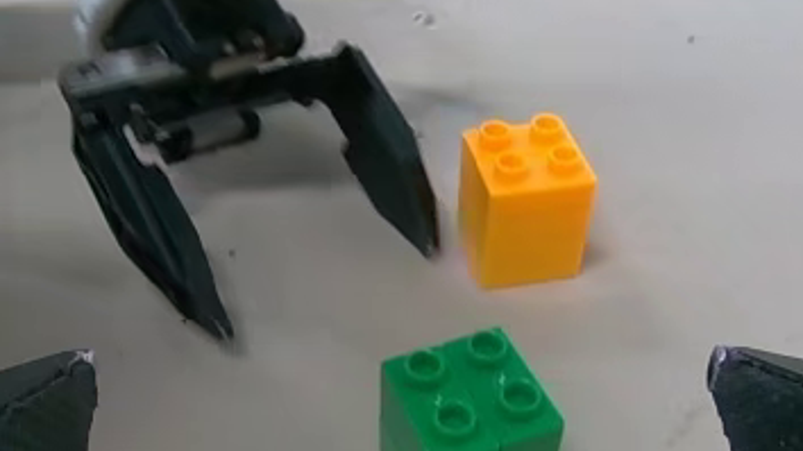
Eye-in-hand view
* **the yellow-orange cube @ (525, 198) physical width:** 0.039 m.
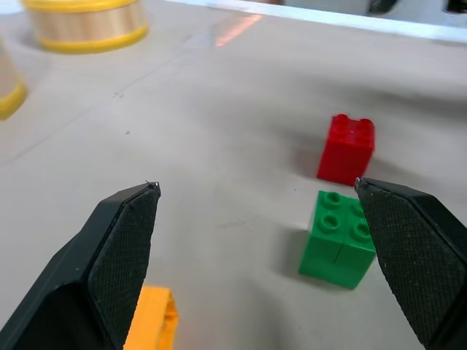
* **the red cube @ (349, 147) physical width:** 0.030 m.
